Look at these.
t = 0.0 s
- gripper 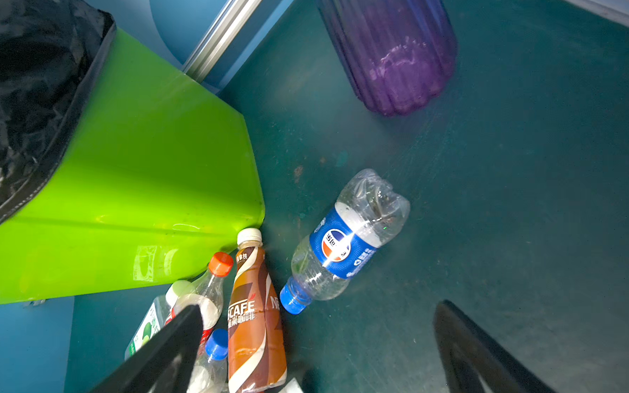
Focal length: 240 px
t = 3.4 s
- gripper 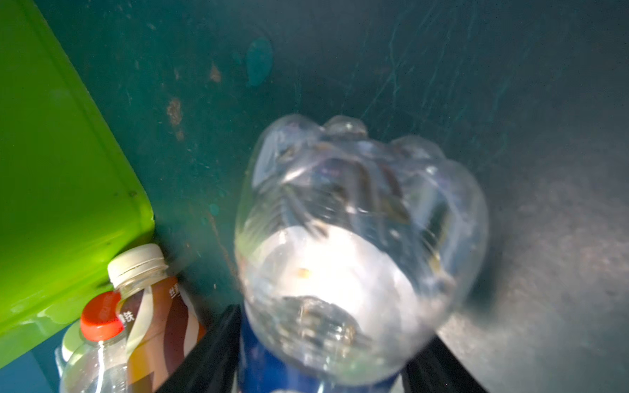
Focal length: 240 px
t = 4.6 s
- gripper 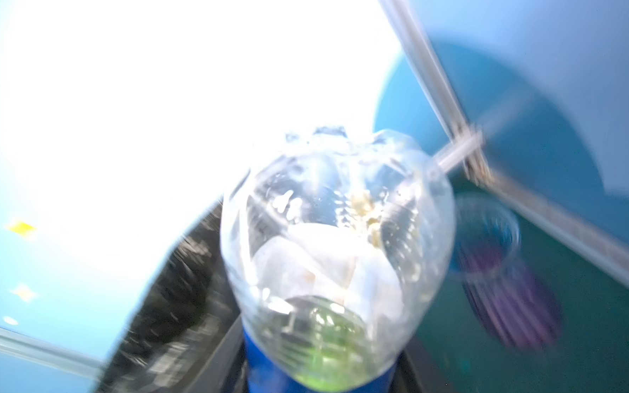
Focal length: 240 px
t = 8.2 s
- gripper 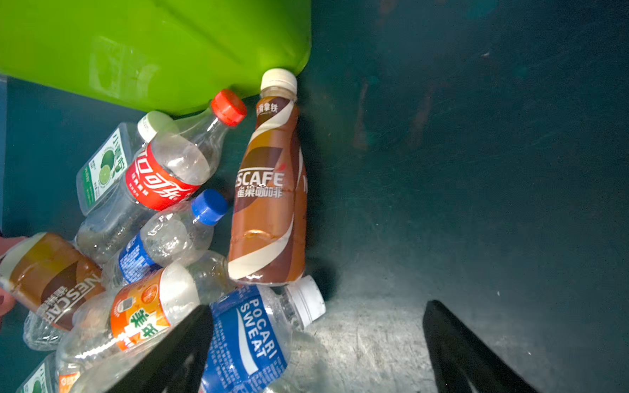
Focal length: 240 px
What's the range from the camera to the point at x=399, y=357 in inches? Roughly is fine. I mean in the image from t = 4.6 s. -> 3
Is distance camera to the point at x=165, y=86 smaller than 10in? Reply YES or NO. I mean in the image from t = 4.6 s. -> NO.
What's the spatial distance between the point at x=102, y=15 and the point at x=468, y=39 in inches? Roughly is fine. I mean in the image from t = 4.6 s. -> 22
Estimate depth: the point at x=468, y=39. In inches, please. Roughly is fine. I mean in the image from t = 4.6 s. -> 13
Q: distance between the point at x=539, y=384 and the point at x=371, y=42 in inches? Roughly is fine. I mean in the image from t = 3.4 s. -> 5
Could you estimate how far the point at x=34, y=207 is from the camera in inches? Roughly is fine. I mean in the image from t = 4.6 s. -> 19
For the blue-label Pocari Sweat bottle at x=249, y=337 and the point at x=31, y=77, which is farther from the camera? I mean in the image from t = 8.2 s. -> point at x=31, y=77
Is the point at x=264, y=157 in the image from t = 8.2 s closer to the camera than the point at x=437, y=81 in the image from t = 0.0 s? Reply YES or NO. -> YES.
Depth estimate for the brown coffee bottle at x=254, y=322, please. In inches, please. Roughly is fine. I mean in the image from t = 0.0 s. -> 10
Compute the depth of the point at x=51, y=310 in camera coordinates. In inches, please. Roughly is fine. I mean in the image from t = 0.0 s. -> 27
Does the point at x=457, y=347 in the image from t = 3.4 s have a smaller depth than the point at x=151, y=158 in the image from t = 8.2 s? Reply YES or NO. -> YES.
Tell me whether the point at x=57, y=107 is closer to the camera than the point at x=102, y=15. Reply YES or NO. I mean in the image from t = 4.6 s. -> NO.
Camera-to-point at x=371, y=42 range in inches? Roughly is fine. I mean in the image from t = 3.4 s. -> 3
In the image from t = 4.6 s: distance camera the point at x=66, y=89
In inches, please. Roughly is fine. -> 15
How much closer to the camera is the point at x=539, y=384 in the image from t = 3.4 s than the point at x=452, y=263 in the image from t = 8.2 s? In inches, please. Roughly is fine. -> 3
